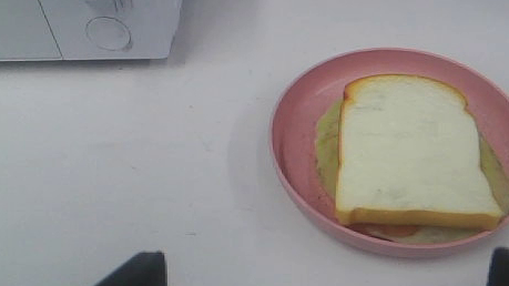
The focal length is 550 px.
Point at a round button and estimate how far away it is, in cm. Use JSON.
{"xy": [109, 33], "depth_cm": 48.0}
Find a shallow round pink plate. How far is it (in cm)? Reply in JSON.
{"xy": [502, 125], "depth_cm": 46.6}
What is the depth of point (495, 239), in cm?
41.4
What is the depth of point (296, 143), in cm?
45.7
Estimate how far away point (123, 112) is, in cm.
48.4
